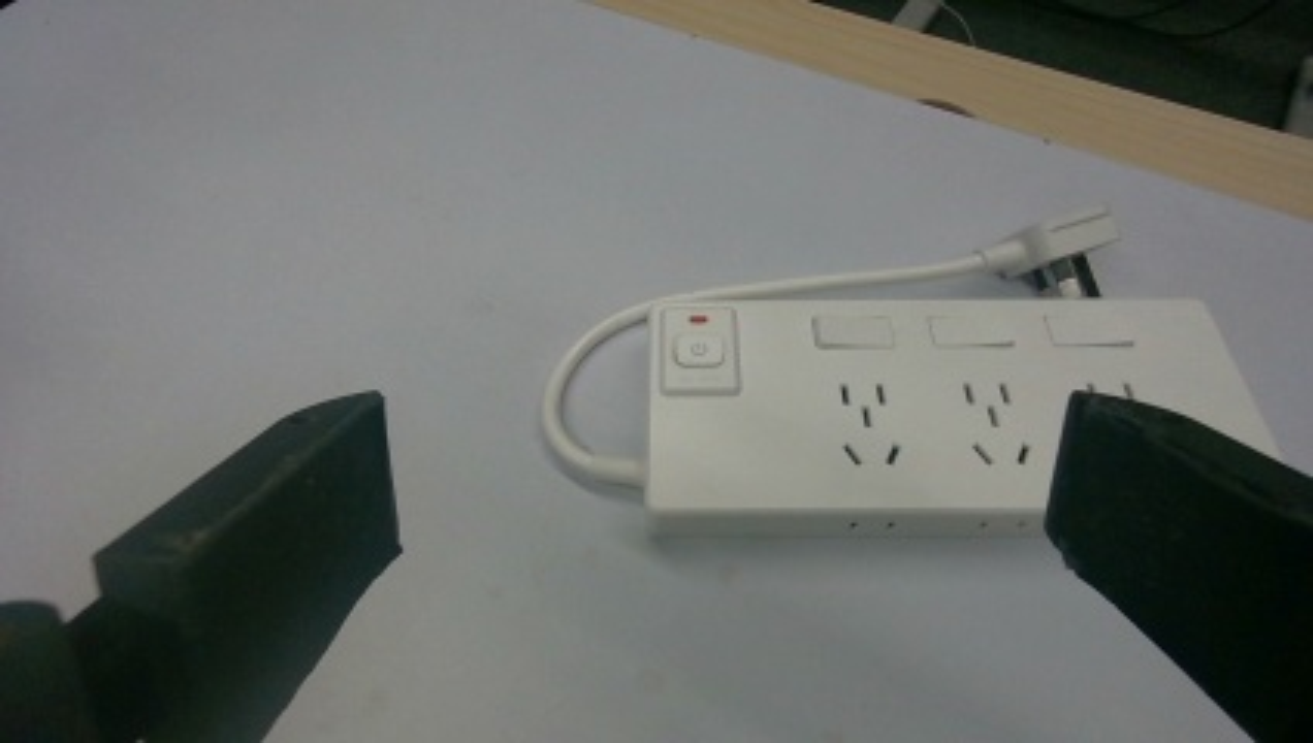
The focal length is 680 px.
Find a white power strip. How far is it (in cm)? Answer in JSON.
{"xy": [856, 419], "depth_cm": 23.5}
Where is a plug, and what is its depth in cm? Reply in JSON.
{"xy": [1042, 255], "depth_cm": 26.5}
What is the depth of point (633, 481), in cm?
24.0
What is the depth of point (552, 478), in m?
0.253
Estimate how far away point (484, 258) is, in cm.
31.0
